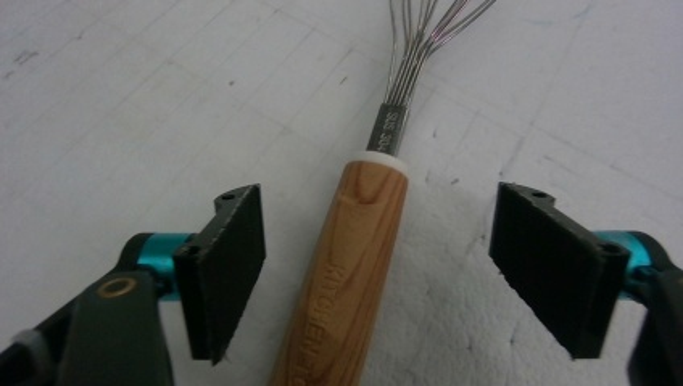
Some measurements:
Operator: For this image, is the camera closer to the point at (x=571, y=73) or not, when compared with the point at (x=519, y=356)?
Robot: no
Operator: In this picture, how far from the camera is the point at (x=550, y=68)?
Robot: ~146 millimeters
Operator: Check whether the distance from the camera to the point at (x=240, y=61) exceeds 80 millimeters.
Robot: yes
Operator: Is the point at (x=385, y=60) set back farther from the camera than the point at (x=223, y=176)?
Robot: yes
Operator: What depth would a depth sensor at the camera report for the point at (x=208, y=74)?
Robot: ~138 millimeters
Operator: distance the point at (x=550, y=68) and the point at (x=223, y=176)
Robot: ~139 millimeters
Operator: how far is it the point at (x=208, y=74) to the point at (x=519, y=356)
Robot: ~147 millimeters
